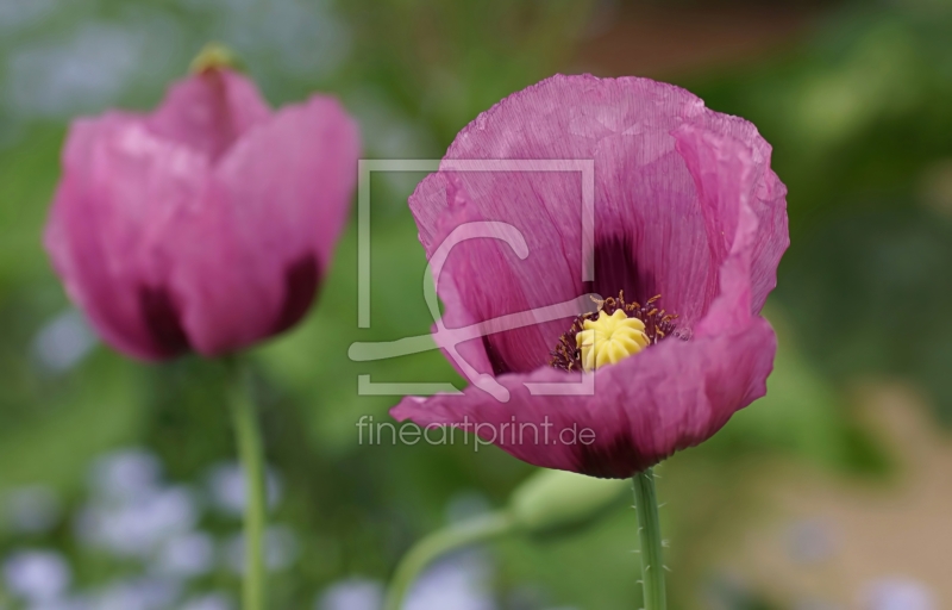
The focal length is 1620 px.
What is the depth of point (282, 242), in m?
0.473
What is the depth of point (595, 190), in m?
0.381
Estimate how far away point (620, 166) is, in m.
0.370
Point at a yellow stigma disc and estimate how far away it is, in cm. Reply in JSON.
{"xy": [611, 340], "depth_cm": 37.9}
